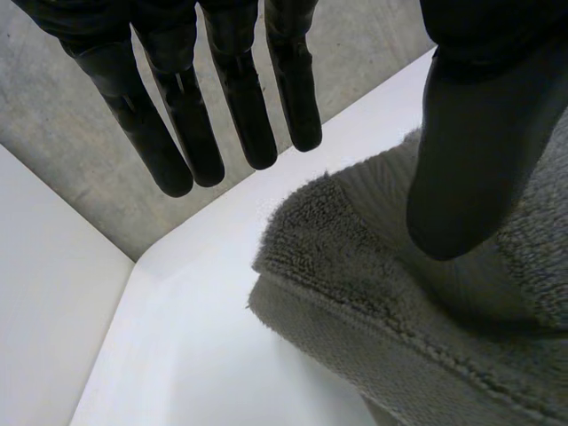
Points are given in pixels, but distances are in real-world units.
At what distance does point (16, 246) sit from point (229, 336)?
1.030 ft

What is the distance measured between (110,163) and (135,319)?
0.260m

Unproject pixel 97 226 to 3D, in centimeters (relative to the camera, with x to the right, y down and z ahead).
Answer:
(-31.6, 1.8, 58.3)

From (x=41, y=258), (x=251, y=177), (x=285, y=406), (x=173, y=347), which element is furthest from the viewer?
(x=251, y=177)

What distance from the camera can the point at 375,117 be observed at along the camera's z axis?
1.568ft

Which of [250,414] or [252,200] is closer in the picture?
[250,414]

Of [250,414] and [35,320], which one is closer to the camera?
[250,414]

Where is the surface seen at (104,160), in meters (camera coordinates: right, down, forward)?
(-0.284, -0.088, 0.544)

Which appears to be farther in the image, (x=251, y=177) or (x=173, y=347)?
(x=251, y=177)

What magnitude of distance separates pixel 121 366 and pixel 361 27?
21.54 inches

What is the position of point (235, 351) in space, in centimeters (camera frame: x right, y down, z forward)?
(-3.9, 10.6, 27.2)

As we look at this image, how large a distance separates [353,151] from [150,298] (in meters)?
0.319

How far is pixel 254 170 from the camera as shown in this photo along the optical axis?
23.05 inches

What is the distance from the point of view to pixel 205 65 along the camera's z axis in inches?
19.97

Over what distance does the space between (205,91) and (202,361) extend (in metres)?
0.392

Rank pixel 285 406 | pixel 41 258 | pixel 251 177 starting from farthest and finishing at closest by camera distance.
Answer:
pixel 251 177 > pixel 41 258 > pixel 285 406

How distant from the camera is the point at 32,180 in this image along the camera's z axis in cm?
50.7

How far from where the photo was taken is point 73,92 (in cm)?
49.6

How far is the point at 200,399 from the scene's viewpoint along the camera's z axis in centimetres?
25.5

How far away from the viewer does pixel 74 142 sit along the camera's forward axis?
20.70 inches

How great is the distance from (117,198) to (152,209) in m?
0.057

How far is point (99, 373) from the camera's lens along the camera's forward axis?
384 mm

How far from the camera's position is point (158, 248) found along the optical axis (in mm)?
577
